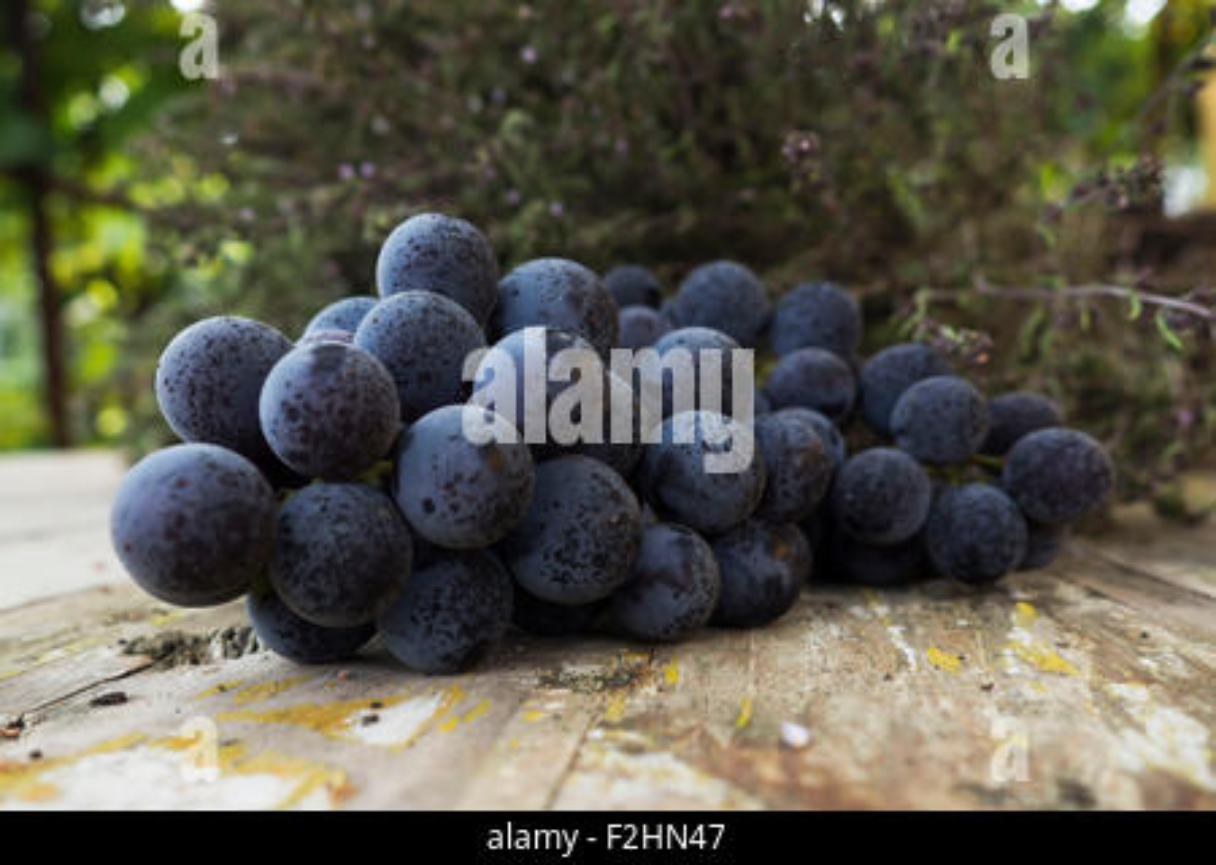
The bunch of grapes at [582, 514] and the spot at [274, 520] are 0.035 meters apart.
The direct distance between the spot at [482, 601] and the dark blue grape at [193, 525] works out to 0.034 meters.
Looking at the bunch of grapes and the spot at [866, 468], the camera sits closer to the bunch of grapes.
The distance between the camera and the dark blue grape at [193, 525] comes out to 0.141 meters.
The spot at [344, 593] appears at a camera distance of 0.147 meters.
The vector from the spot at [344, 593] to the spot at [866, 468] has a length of 0.080 meters.
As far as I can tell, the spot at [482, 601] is 0.157 meters from the camera.
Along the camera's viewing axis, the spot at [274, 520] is 0.147 meters out.
